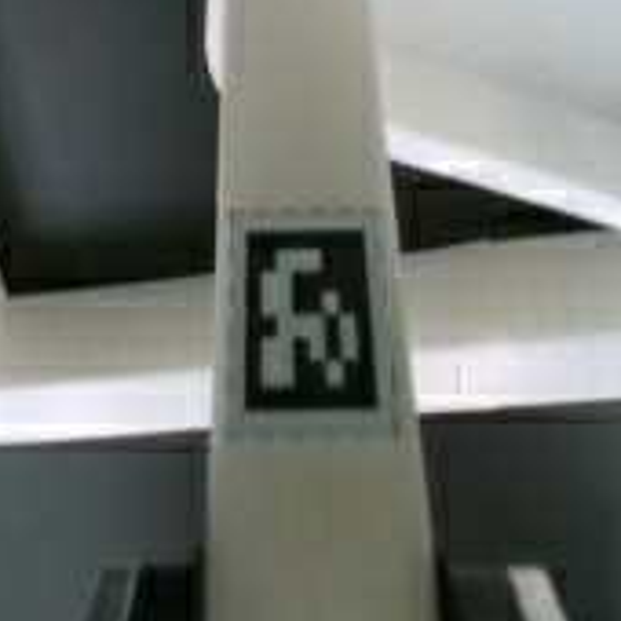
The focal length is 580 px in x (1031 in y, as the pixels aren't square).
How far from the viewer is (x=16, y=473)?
0.975 feet

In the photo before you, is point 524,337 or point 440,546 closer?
point 524,337

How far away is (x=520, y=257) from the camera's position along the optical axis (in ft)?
0.731

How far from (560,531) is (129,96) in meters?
0.245

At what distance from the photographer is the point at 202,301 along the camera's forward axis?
232mm

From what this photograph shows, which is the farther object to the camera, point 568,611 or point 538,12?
point 568,611

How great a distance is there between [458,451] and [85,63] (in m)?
0.192

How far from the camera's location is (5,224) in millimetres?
227

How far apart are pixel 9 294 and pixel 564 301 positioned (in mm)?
222

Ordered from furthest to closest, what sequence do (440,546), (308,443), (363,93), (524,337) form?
1. (440,546)
2. (524,337)
3. (363,93)
4. (308,443)

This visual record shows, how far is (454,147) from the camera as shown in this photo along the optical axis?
0.173 m

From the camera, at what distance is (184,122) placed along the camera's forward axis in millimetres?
207

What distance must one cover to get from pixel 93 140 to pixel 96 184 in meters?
0.012

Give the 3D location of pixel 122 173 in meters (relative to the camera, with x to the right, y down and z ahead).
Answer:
(-0.072, -0.029, 0.217)

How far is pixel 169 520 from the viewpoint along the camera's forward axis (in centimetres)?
31.3

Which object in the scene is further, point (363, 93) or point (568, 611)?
point (568, 611)

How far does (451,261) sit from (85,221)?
0.144 meters

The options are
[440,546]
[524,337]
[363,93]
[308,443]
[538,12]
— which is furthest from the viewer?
[440,546]

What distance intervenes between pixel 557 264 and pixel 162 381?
150 mm

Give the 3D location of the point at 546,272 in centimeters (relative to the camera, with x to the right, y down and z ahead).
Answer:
(8.7, -0.8, 21.9)

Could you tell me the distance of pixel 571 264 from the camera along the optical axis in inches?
8.61

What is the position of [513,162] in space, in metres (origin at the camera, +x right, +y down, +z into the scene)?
(0.061, -0.025, 0.178)

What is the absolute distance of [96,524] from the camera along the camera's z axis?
316mm
